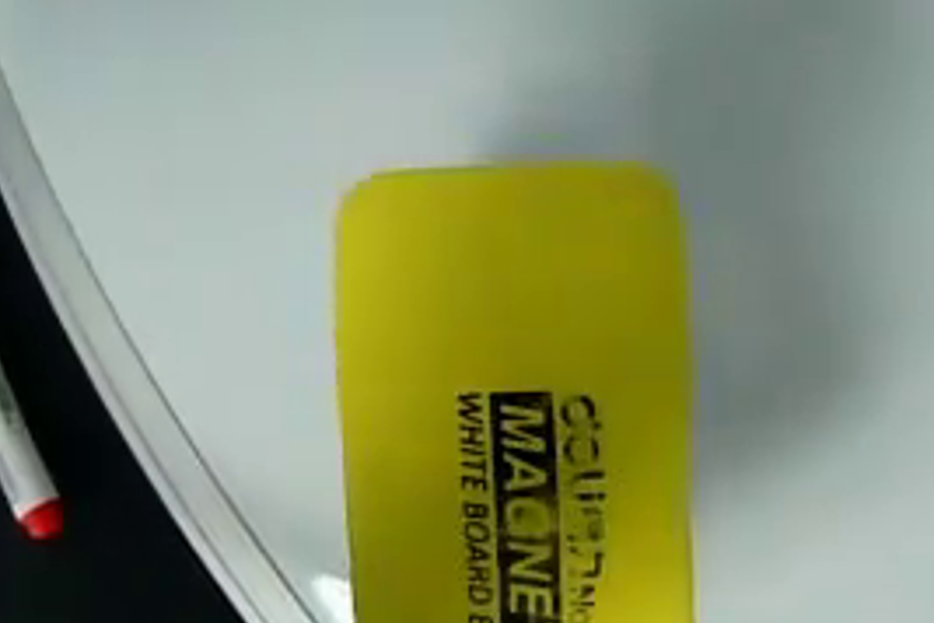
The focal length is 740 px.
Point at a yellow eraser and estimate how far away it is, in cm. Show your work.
Pixel: (515, 295)
Edges: (349, 531), (688, 514)
Size in the image = √((688 − 349)² + (531 − 514)²) = 339 px
True size ≈ 4.2 cm
Distance = focal length × true size ÷ size in the image = 740 × 4.2 ÷ 339 = 9.2 cm
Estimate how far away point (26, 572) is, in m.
0.191
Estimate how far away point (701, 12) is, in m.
0.178
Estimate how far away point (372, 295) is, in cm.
9.1
